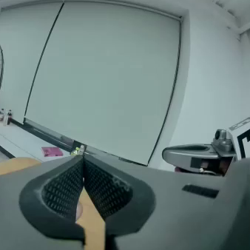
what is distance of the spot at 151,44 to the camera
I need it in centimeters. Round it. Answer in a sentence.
The z-distance from the camera to the spot at 151,44 is 121 cm.
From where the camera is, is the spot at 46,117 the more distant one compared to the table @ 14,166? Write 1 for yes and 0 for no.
1
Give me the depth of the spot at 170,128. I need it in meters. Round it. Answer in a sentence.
The distance between the lens and the spot at 170,128 is 1.25 m.
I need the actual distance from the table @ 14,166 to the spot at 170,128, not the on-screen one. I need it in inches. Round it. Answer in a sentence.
A string stretched from the table @ 14,166 to the spot at 170,128 would measure 59 in.
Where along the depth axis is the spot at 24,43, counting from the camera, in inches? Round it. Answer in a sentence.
The range from the camera to the spot at 24,43 is 36 in.
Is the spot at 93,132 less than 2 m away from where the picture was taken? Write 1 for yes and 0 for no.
1
